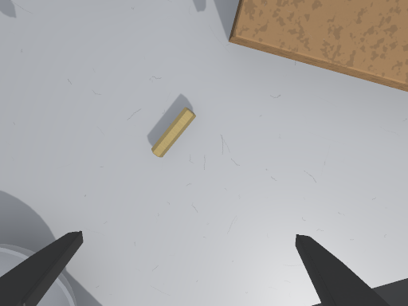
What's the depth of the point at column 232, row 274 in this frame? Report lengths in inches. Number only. 8.6
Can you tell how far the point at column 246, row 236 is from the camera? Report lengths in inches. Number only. 8.3
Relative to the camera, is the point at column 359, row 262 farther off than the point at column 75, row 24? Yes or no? yes
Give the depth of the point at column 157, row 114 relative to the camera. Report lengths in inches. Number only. 7.4
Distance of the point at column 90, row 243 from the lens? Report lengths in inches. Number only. 8.4
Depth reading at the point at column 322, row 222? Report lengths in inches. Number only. 8.1
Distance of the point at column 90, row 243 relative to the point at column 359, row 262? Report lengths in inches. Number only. 7.8
